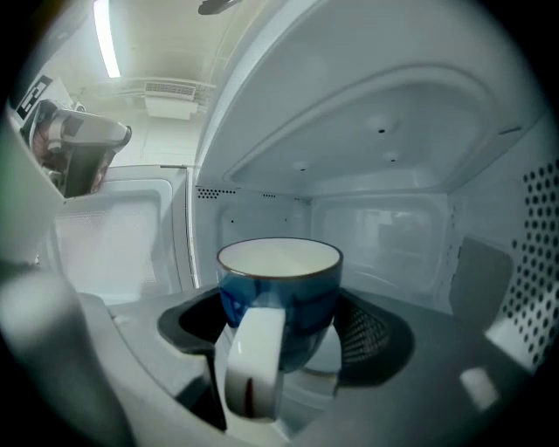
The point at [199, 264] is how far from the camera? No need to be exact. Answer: 21cm or so.
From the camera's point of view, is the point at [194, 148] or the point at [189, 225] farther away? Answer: Looks like the point at [194, 148].
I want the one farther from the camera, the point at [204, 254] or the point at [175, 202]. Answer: The point at [204, 254] is deeper.
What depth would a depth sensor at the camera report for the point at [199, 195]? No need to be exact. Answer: Depth: 20cm.
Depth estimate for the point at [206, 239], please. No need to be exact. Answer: Roughly 21cm from the viewpoint.
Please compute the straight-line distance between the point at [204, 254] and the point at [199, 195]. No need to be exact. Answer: 10cm
